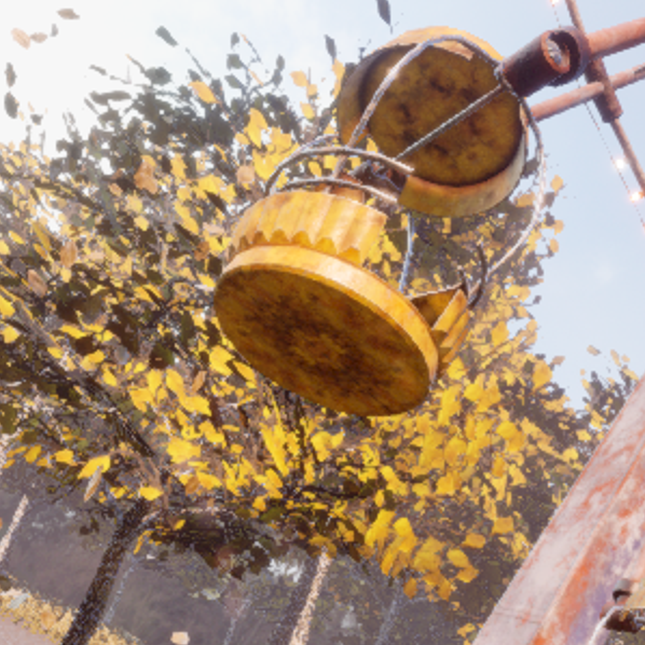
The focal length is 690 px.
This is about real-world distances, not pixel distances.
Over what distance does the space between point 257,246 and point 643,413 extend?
10.4 m

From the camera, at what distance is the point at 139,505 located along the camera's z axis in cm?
1609

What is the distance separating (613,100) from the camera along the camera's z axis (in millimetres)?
9397

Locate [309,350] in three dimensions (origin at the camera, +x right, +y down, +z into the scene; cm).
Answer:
(-8, 21, 477)

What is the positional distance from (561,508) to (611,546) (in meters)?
1.24

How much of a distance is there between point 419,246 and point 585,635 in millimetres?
11289

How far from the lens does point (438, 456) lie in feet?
51.9

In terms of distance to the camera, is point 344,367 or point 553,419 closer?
point 344,367

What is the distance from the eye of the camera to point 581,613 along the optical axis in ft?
32.0

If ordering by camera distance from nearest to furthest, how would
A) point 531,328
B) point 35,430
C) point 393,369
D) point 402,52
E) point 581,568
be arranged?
point 393,369 → point 402,52 → point 581,568 → point 35,430 → point 531,328

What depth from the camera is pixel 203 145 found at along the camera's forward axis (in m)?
17.3

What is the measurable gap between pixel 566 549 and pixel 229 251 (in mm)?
8510

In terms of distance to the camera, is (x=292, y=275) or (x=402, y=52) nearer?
(x=292, y=275)

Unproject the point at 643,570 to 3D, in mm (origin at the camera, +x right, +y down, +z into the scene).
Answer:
(3763, 2902, 7633)

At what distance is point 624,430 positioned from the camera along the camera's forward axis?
12.3m

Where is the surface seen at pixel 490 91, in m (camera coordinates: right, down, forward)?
(1.28, -1.70, 5.46)

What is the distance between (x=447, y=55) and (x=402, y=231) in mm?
12206

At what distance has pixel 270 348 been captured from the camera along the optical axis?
16.3ft

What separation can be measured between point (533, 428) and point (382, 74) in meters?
39.3

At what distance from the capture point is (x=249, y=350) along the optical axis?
16.8ft

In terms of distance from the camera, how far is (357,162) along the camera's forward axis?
16631mm

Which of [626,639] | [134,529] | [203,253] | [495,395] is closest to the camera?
[203,253]

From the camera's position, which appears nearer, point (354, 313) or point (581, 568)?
point (354, 313)
